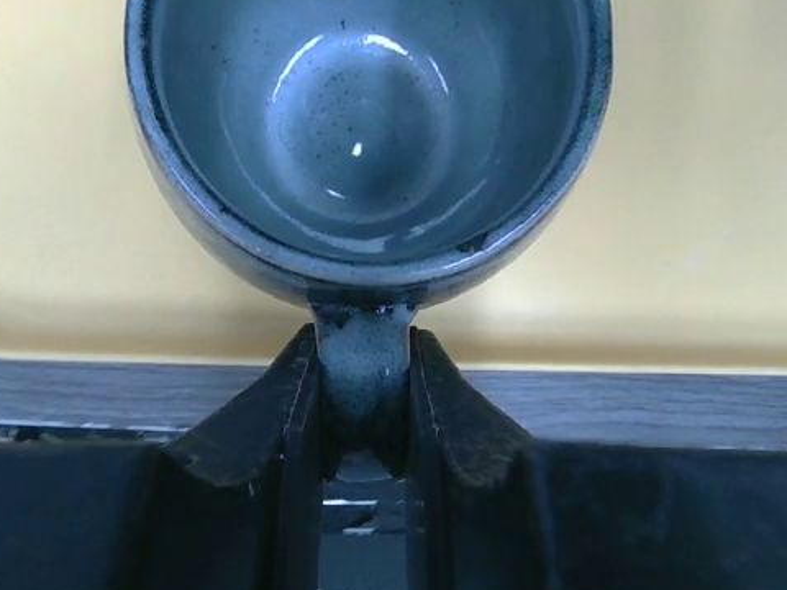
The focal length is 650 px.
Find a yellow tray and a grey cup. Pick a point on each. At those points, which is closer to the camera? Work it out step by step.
Yellow tray: pixel (720, 241), depth ≈ 19.8 cm
Grey cup: pixel (371, 64), depth ≈ 14.3 cm
Depths: 14.3 < 19.8
Closer to the camera: grey cup
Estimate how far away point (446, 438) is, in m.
0.084
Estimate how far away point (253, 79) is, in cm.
13.6
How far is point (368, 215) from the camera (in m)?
0.143
